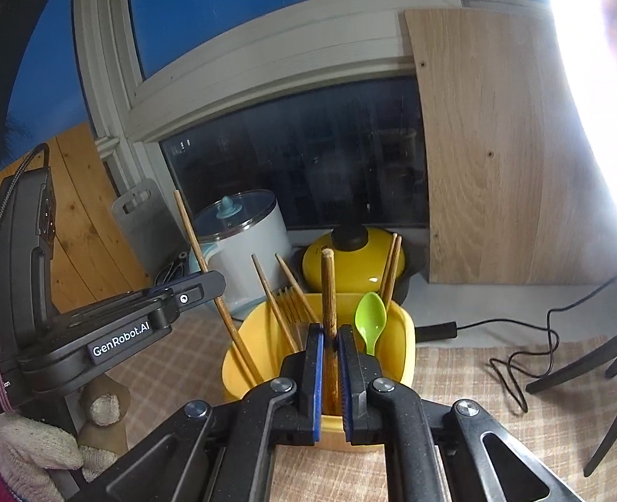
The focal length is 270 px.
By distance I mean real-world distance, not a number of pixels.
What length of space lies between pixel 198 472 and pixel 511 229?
0.428 meters

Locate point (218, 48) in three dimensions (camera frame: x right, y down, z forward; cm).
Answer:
(-16.3, -35.0, 36.2)

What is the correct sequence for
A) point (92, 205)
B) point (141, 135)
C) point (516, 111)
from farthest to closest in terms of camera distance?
point (141, 135), point (92, 205), point (516, 111)

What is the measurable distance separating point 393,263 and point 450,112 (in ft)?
0.761

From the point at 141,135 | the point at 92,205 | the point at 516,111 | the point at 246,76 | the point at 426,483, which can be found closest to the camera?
the point at 426,483

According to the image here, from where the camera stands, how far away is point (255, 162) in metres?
0.550

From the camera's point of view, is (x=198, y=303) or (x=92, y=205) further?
(x=92, y=205)

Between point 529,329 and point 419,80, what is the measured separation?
36.7 centimetres

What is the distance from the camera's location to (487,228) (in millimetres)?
334

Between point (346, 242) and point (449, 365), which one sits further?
point (346, 242)

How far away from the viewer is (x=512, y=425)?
18.9cm

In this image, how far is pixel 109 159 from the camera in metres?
0.529

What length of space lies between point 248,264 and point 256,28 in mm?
386

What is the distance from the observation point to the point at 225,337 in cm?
42.0

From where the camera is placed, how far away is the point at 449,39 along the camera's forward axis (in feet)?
0.766

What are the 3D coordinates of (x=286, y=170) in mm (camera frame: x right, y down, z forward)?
(-45, -162, 540)

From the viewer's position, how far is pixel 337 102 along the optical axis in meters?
0.422

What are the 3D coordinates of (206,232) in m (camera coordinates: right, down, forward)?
(-0.161, -0.029, 0.410)

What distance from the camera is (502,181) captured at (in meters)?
0.294

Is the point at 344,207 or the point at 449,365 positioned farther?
the point at 344,207

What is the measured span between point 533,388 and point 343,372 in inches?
11.58

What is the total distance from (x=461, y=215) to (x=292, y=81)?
1.087ft

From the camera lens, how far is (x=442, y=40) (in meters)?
0.238
